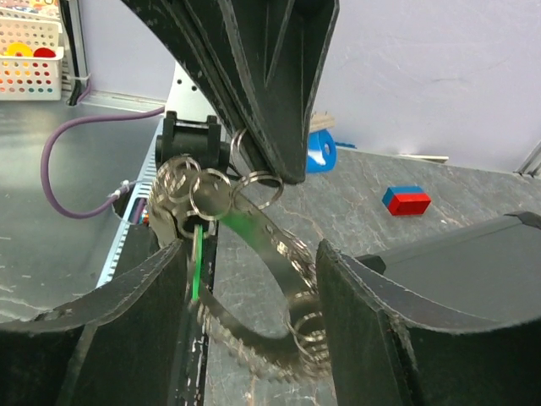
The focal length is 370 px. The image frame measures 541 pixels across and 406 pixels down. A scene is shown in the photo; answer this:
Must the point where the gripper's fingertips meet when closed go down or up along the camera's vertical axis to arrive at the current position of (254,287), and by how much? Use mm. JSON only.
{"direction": "down", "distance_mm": 87}

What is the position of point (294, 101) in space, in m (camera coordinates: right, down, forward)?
(0.009, -0.040, 0.146)

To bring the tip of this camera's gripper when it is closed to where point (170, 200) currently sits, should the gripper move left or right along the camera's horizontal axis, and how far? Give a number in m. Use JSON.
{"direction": "left", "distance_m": 0.034}

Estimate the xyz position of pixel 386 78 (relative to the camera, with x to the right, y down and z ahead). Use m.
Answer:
(0.231, -0.249, 0.737)

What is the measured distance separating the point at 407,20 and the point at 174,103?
0.489m

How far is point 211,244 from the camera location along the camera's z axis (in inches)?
19.08

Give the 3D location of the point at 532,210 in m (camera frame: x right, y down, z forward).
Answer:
(0.506, 0.014, 0.721)

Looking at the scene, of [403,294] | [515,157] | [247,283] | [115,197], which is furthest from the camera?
[515,157]

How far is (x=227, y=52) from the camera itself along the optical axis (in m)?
0.122

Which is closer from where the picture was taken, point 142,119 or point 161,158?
point 161,158

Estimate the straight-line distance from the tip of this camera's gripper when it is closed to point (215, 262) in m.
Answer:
0.332

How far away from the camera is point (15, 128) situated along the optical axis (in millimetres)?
585

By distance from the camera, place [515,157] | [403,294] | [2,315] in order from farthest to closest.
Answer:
[515,157] → [2,315] → [403,294]

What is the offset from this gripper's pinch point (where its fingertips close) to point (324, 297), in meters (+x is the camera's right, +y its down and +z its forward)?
(0.027, 0.016, -0.018)

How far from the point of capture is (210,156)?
42.0 cm

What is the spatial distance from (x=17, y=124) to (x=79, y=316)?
0.669m

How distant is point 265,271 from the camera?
0.474 m

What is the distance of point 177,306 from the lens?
12.4 centimetres

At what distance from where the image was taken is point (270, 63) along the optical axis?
0.134 meters

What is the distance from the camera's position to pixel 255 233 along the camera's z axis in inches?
5.79

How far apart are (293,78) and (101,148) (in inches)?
21.02

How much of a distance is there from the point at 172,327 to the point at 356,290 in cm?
6.3

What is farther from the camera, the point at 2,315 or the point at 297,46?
the point at 2,315

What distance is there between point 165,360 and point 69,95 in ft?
2.375

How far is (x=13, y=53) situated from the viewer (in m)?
0.624

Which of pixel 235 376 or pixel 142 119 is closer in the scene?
pixel 235 376

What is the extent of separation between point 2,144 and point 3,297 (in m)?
0.295
